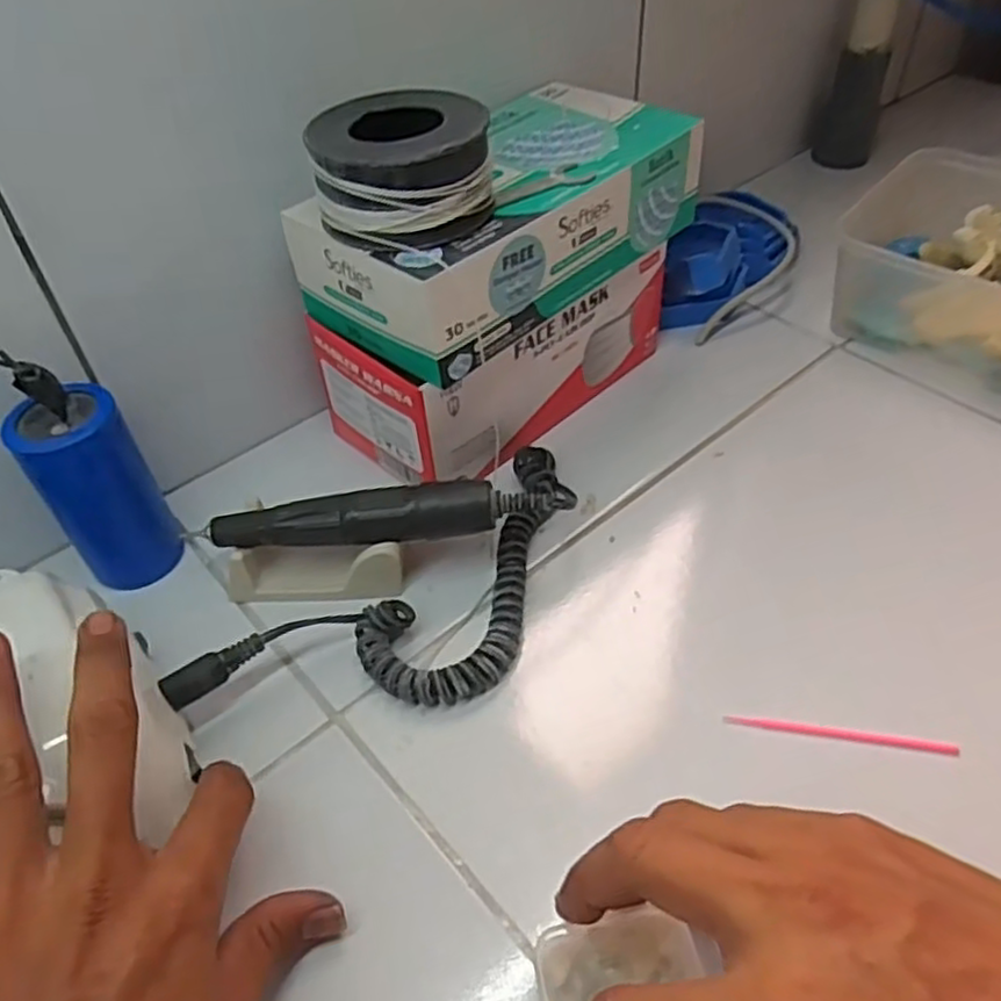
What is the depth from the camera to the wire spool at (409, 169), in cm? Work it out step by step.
Edges: (312, 169), (490, 169)
Real span parallel to the image plane ≈ 8.2 cm
Apparent span = 490 - 312 = 178 px
Focal length ≈ 800 px
Distance = focal length · real span / apparent span = 800 · 8.2 / 178 = 36.9 cm
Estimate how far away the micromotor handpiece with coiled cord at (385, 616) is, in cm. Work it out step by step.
Edges: (160, 687), (577, 498)
Real span parallel to the image plane ≈ 23.0 cm
Apparent span = √((577 - 160)² + (687 - 498)²) = 458 px
Distance = focal length · real span / apparent span = 800 · 23.0 / 458 = 40.2 cm
